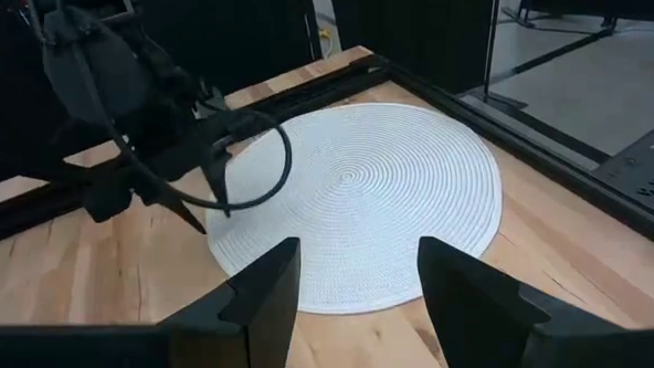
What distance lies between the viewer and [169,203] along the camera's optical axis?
35.8 centimetres

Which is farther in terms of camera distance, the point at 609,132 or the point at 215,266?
the point at 609,132

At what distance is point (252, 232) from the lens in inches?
16.70

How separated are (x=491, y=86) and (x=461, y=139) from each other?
1.68 m

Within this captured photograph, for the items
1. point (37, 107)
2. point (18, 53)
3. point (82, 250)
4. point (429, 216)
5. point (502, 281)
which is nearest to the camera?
point (502, 281)

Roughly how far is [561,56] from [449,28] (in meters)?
0.92

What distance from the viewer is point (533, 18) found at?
2.50 metres

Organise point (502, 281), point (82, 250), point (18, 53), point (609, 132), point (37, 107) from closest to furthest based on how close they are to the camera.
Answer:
1. point (502, 281)
2. point (82, 250)
3. point (18, 53)
4. point (37, 107)
5. point (609, 132)

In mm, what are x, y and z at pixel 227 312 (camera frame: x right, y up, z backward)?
(-17, -22, -61)

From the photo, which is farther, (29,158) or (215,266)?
(29,158)

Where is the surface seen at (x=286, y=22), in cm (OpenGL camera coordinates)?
(-15.2, 60.6, -134.5)

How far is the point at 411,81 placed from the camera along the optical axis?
605mm

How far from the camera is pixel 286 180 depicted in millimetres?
485

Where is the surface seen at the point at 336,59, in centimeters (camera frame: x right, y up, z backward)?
(1.9, 26.0, -74.7)

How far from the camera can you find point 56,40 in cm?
24.2

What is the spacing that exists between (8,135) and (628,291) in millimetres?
1518

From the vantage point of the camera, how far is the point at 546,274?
0.32m

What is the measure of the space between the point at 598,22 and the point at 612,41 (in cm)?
29.9

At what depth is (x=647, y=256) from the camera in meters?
0.31

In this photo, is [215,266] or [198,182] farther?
[198,182]

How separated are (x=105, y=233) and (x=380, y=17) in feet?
4.33

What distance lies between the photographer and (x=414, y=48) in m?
1.58

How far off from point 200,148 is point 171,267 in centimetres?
16.6
